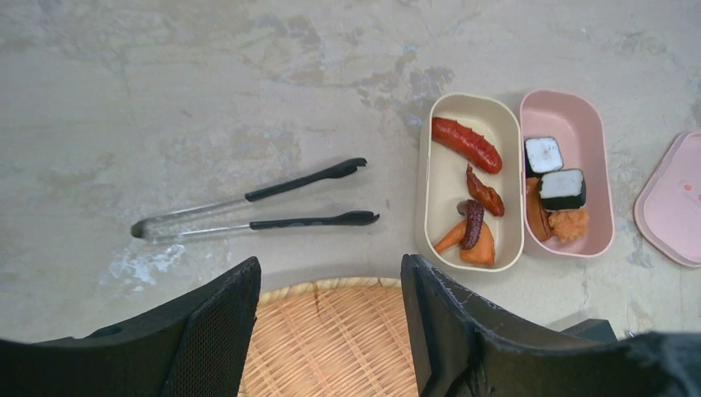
As a diptych made by cutting this image in two, which panel shows the red sausage, left or right?
Answer:
right
Suppose the pink lunch box seen at (579, 123) moved straight down the image without any sideways drift. Would it end up in the right half of the frame?
Answer:
yes
To get rid of the sushi rolls with a single half-width crop, which side should I cut away, right or left?
Answer:
right
To slide the red sausage to the nearest side edge of the photo, which way should it move, left or right?
Answer:
right
